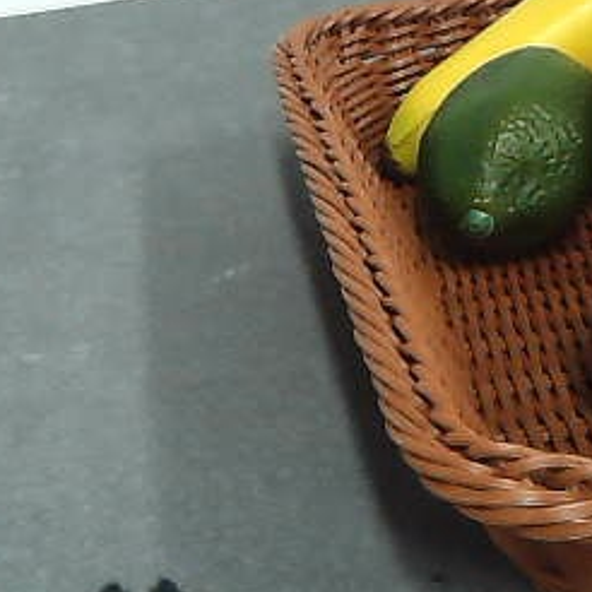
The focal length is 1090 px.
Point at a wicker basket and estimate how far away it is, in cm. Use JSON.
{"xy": [477, 357], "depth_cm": 32.5}
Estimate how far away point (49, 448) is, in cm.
33.5
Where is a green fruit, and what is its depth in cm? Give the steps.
Location: (516, 140)
Edges: (457, 247), (571, 58)
Span in pixels = sqrt((571 - 457)**2 + (247 - 58)**2) = 221 px
Real span ~ 7.3 cm
Depth = focal length * real span / span in pixels = 1090 * 7.3 / 221 = 36.0 cm
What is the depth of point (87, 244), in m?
0.439
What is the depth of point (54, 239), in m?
0.447
